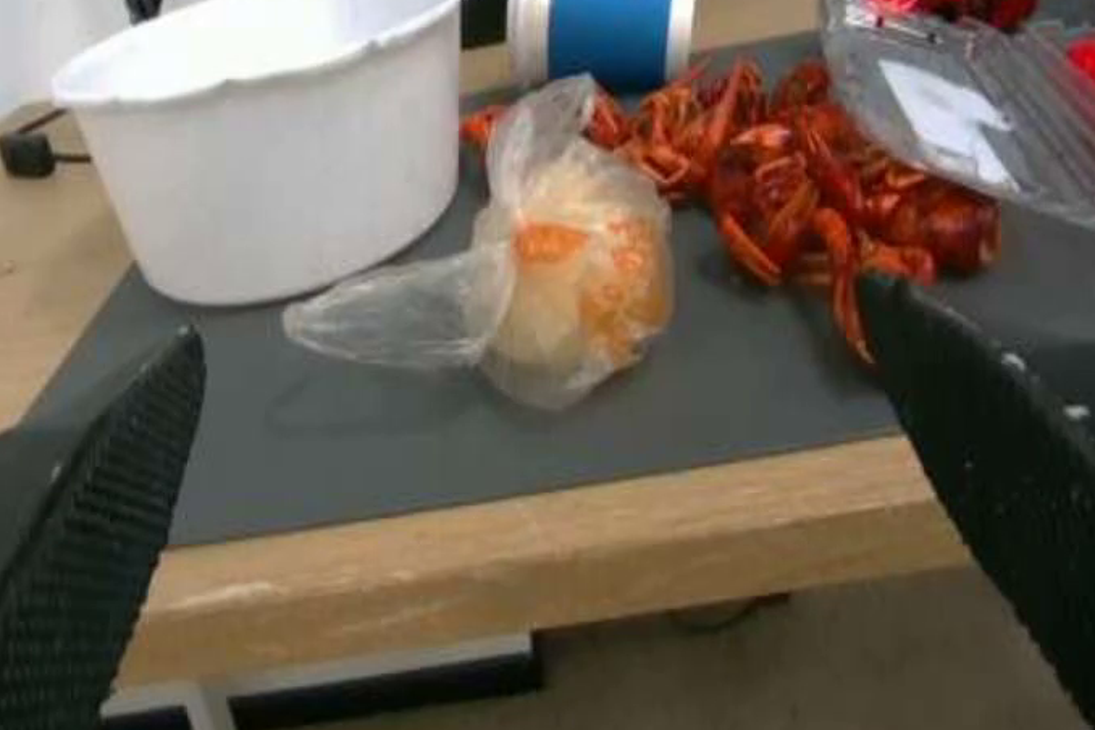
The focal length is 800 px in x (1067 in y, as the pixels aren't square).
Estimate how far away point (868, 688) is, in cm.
107.5
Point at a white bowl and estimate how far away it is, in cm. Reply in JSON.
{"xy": [273, 123], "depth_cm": 35.2}
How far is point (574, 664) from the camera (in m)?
1.17
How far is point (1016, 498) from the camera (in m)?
0.09
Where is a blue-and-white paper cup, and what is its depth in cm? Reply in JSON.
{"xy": [590, 10], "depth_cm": 53.0}
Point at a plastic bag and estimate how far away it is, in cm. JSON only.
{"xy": [557, 293], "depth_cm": 27.7}
